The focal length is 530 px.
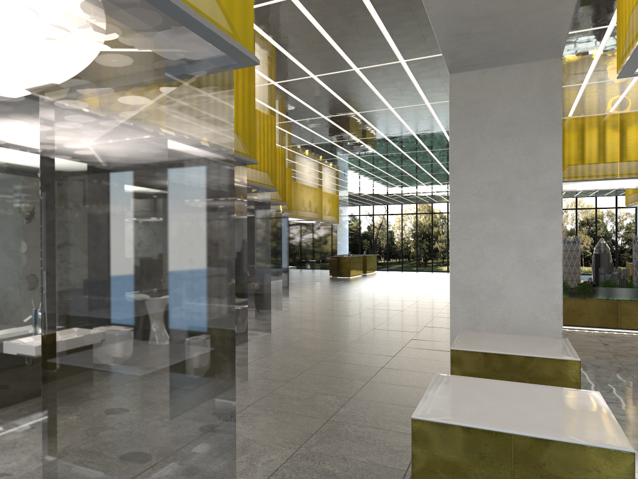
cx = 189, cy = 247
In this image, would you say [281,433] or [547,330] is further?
[547,330]

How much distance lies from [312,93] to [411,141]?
7441 mm

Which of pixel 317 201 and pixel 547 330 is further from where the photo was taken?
pixel 317 201

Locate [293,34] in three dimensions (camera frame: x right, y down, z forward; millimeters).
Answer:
(1739, -3532, 8826)

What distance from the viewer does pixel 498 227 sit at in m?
8.86

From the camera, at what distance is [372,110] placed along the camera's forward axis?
1382cm

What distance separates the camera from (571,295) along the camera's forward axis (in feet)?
50.4

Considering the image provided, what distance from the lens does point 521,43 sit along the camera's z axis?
7810 mm

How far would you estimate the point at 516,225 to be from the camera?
8732mm

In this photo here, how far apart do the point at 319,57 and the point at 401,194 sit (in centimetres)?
3018

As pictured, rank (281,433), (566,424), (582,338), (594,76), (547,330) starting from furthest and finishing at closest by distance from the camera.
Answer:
(582,338) > (594,76) > (547,330) > (281,433) > (566,424)

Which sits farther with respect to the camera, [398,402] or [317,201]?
[317,201]

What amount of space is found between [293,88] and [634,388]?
27.4 feet

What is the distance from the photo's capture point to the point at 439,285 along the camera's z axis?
102 feet

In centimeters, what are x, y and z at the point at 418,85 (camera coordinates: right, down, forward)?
(504, -356, 1166)

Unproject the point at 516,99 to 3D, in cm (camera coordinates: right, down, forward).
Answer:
(536, -243, 872)

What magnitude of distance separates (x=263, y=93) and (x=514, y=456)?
1003 centimetres

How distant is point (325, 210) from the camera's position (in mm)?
35223

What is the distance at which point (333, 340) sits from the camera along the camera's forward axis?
13.4 meters

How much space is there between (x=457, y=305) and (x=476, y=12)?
4.78 m

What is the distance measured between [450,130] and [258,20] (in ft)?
12.7

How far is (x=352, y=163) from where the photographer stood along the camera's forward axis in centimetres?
2305

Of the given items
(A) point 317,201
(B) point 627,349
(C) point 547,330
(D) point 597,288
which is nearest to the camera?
(C) point 547,330
